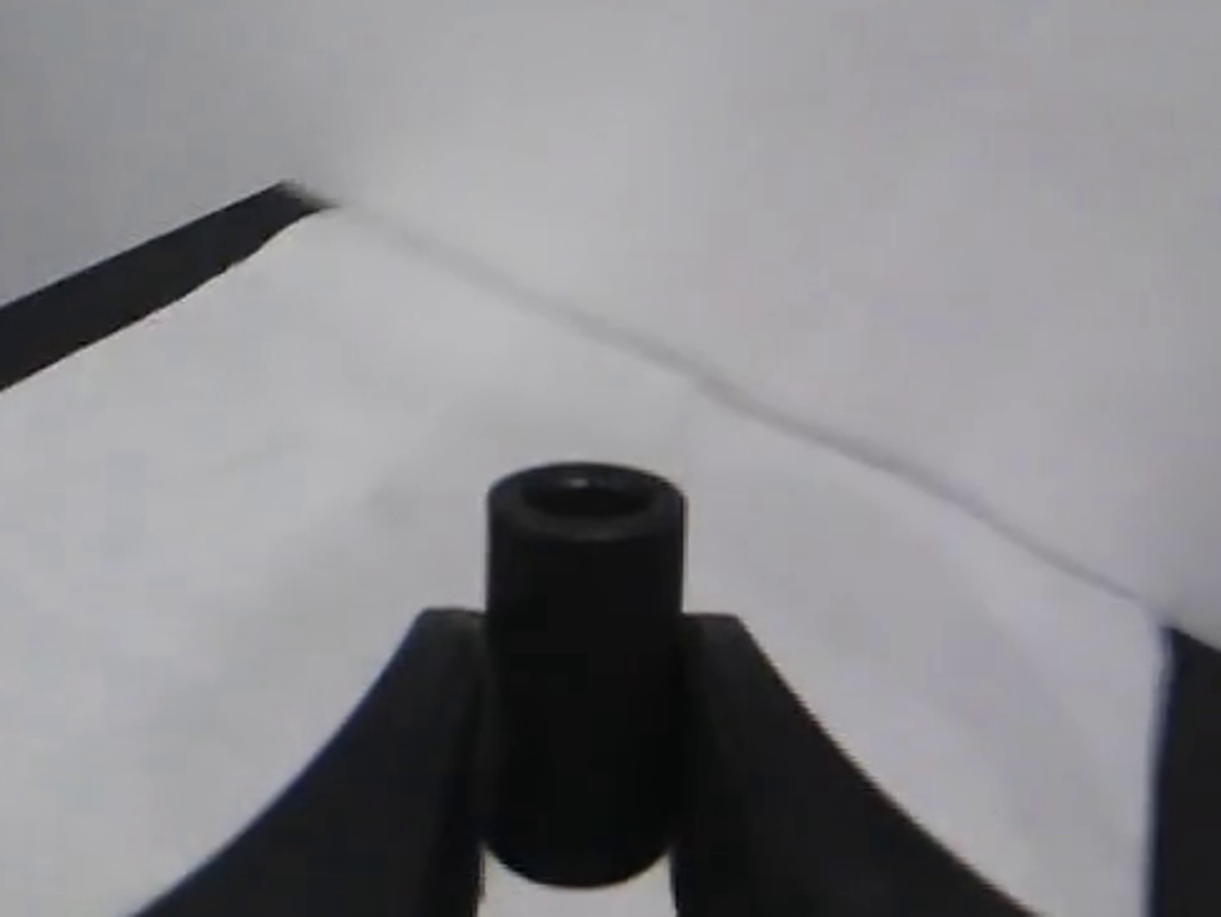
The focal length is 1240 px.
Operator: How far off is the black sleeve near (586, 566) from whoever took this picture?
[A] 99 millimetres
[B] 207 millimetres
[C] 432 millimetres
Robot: [A]
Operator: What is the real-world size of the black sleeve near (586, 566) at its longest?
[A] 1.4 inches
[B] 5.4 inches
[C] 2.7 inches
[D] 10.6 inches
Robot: [A]
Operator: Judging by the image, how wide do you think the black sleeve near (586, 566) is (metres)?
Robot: 0.017 metres
